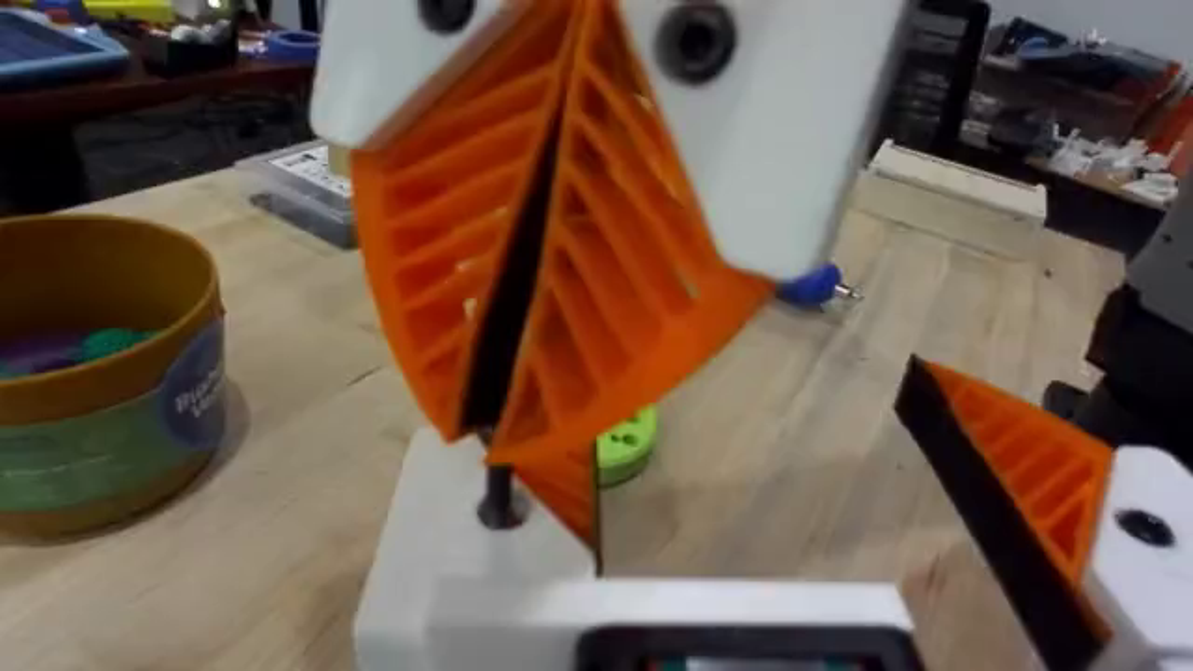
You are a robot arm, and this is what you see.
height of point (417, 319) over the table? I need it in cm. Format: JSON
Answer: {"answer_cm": 21.7}
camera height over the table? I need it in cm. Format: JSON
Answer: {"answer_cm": 28.4}
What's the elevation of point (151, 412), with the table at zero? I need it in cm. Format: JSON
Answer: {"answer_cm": 6.5}
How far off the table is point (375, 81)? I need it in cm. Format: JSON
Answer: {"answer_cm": 25.1}
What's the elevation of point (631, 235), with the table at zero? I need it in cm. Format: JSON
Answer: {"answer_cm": 24.1}
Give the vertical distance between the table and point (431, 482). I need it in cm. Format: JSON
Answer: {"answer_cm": 17.8}
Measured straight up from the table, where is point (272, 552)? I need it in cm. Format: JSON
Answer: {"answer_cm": 0.0}
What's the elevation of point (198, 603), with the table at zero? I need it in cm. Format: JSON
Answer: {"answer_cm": 0.0}
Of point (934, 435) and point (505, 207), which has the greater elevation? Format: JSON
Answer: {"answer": "point (505, 207)"}
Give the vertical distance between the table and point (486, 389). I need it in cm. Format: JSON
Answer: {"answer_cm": 20.6}
